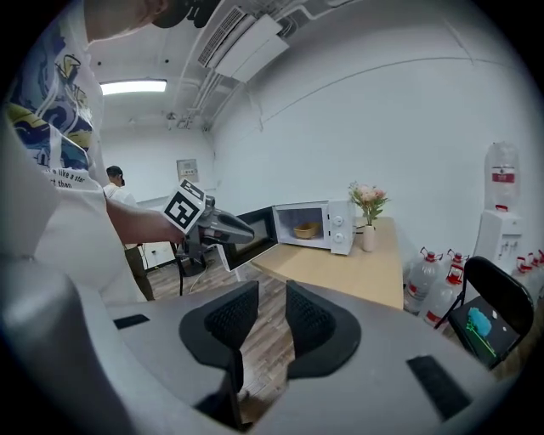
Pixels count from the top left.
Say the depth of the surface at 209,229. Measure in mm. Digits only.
239
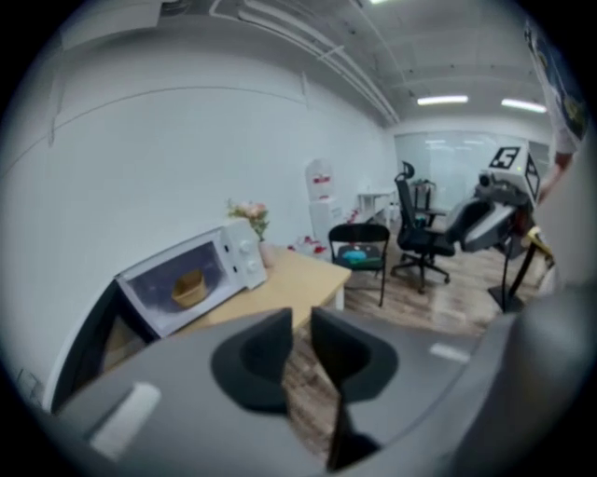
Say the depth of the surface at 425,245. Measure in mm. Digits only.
1026
